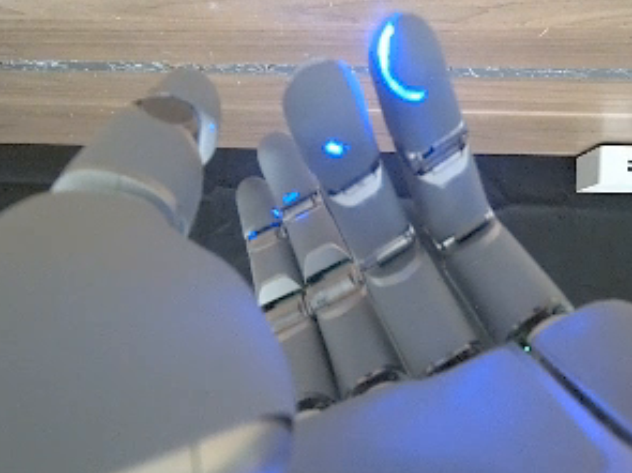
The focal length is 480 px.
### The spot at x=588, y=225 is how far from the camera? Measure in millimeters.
Estimated at 606 mm.

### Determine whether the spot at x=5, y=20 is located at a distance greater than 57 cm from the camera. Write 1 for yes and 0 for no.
0

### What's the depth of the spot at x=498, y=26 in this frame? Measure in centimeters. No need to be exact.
About 31 cm from the camera.

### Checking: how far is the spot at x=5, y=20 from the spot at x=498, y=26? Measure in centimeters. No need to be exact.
Estimated: 33 cm.

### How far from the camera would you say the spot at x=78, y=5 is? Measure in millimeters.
Approximately 324 mm.

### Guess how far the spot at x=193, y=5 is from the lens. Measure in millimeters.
Estimated at 313 mm.

